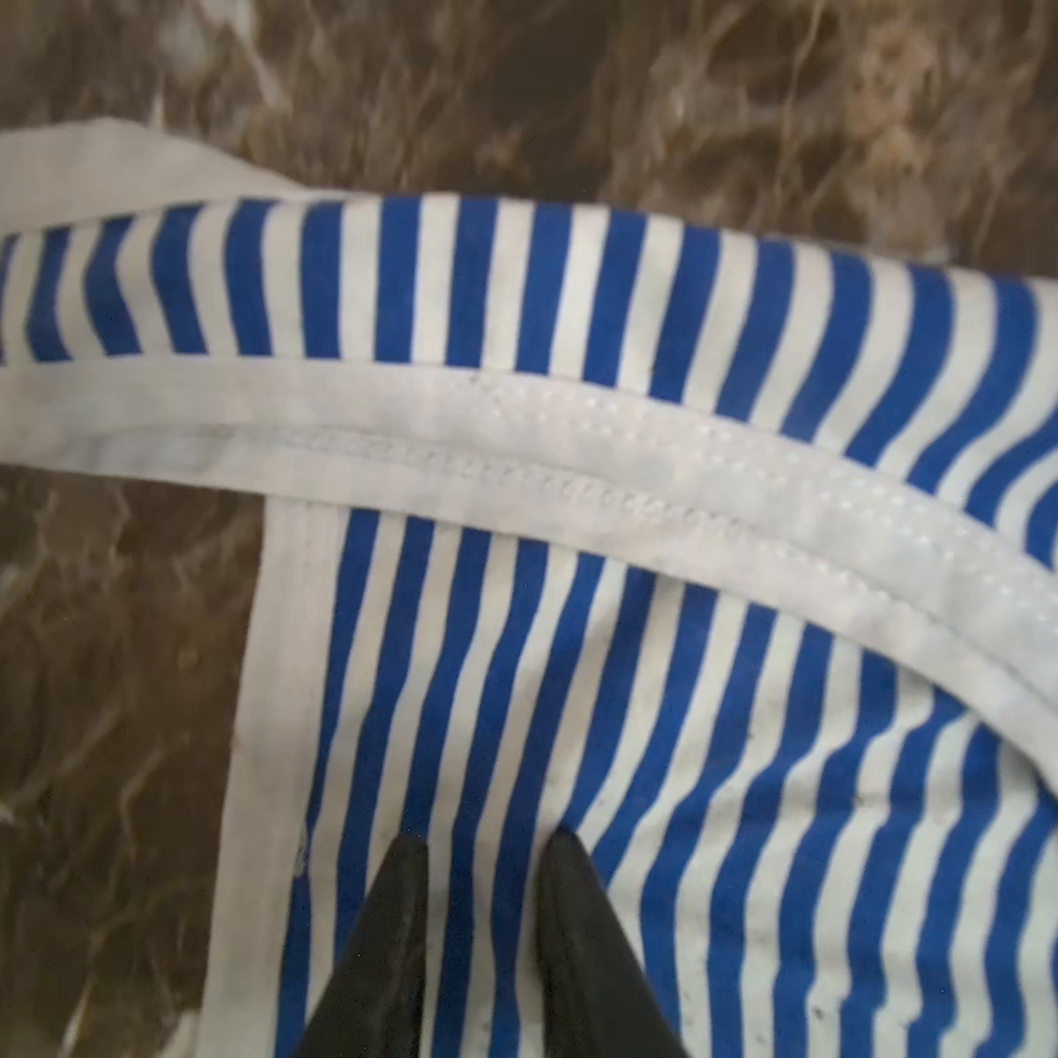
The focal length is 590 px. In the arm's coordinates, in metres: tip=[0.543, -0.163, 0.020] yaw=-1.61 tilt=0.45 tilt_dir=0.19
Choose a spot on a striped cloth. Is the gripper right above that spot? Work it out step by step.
Striped cloth: pixel (864, 890)
Going straight down, the gripper lands at: (485, 858)
Error right in the picture ~ 0.059 m
Error up in the picture ~ -0.003 m
Picture right, in the arm's axes = (cos(yaw), sin(yaw)) = (cos(-1.61), sin(-1.61)) = (-0.039, -0.999)
Picture up, in the arm's axes = (-sin(yaw), cos(yaw)) = (0.999, -0.039)
Move = error right * picture right + error up * picture up = 0.059 * (-0.039, -0.999) + (-0.003) * (0.999, -0.039) = (-0.005, -0.059) m
Goal = tip + move = (0.543, -0.163) + (-0.005, -0.059) = (0.538, -0.222) m
Distance to move = sqrt((-0.005)**2 + (-0.059)**2) = 0.059 m
Lined up (within 0.02 m)? 0.059 >= 0.02, so no
